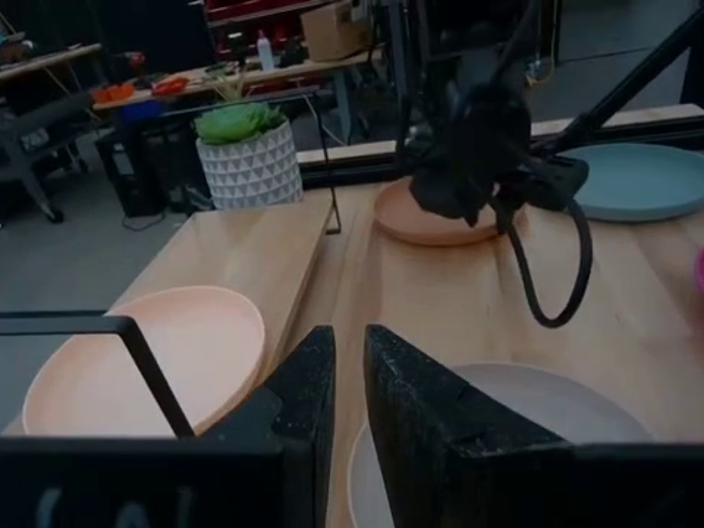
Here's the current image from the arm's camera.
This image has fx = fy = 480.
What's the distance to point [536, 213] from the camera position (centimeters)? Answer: 57.1 cm
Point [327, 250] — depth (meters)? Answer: 0.568 m
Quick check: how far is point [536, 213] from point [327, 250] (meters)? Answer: 0.246 m
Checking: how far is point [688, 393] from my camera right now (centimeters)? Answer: 33.9 cm
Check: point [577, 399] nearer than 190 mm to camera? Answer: No
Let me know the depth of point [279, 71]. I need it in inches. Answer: 103.5 in
